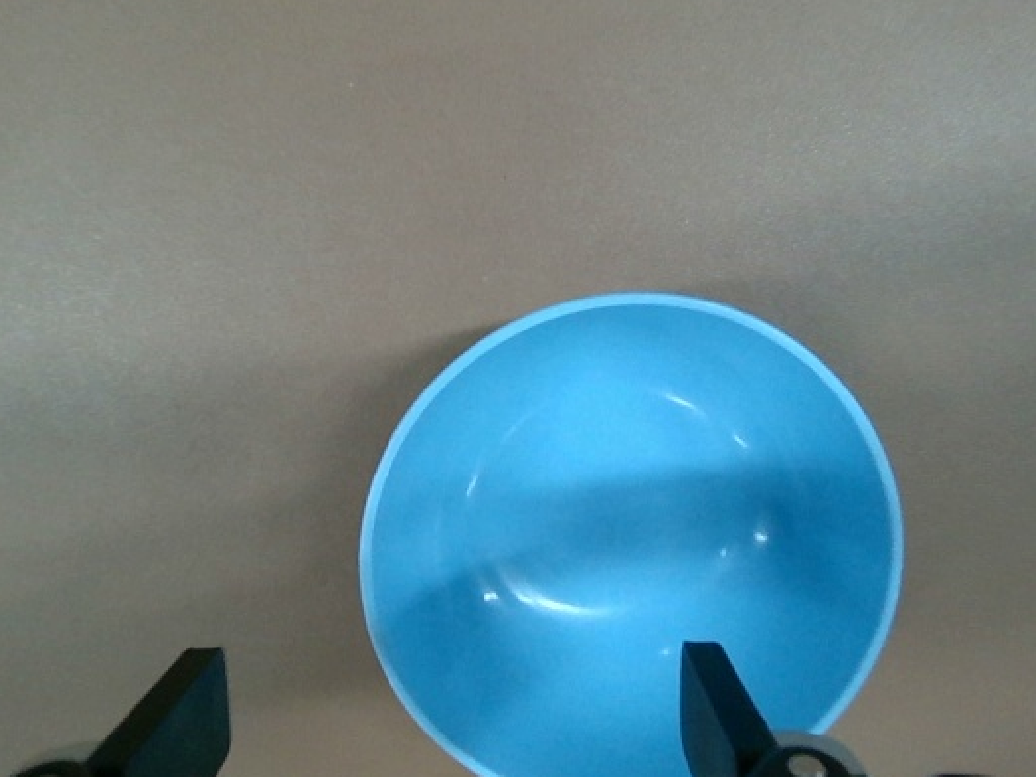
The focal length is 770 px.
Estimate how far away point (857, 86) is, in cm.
22.8
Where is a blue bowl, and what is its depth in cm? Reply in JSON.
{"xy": [639, 475], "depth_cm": 23.6}
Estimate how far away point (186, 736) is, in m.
0.130
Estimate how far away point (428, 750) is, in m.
0.252
